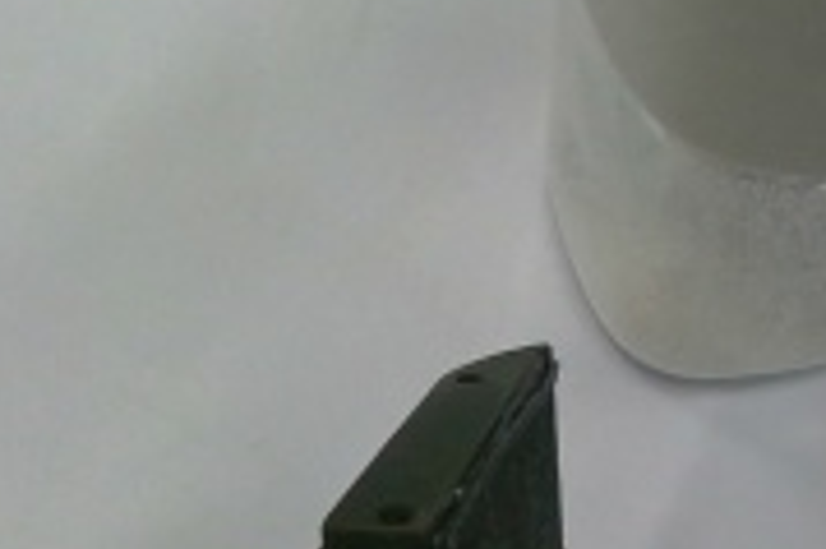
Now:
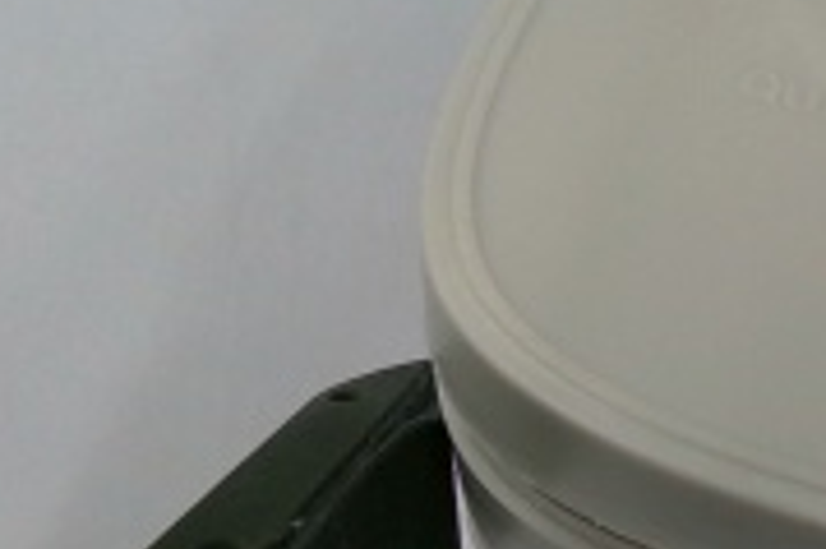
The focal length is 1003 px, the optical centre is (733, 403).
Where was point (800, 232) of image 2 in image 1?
out of view
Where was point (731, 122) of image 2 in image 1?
out of view
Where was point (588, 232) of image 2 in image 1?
out of view
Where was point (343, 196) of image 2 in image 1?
out of view
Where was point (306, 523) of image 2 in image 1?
on the gripper
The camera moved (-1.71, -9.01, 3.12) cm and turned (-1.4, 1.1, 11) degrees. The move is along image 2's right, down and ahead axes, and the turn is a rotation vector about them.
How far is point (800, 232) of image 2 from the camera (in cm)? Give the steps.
Same point in image 1: out of view, so can't triangulate
Depth by eye: about 7.0 cm
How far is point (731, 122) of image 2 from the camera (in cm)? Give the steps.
Same point in image 1: out of view, so can't triangulate
Depth by eye: about 7.3 cm
